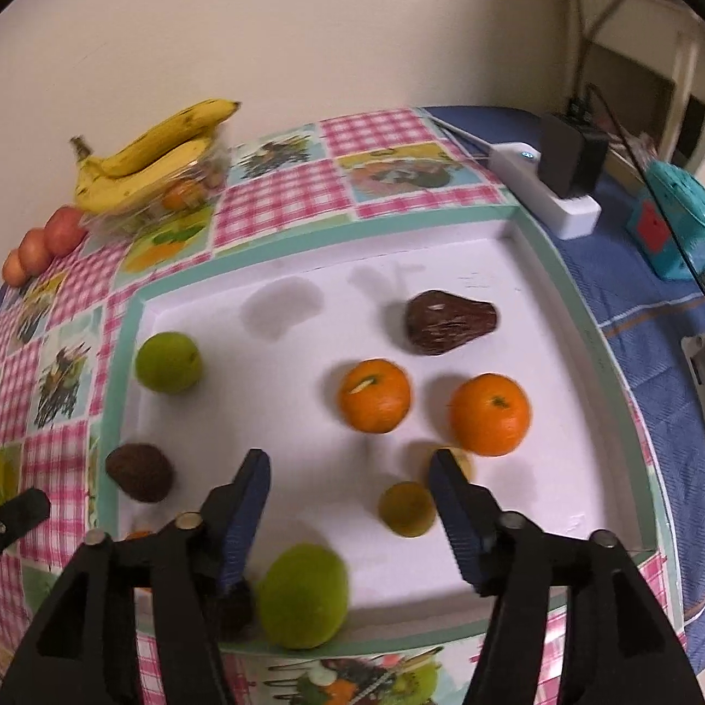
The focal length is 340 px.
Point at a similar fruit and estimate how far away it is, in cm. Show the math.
Position in the image: (374, 395)
Edges: (358, 430), (392, 362)
Size in the image = √((392 − 358)² + (430 − 362)²) = 76 px
True size ≈ 3.5 cm
Depth = focal length × true size ÷ size in the image = 340 × 3.5 ÷ 76 = 15.7 cm
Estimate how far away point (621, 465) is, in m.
0.126
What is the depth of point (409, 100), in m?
0.348
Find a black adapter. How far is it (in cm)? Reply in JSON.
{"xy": [574, 146], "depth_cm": 15.6}
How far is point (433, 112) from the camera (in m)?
0.343
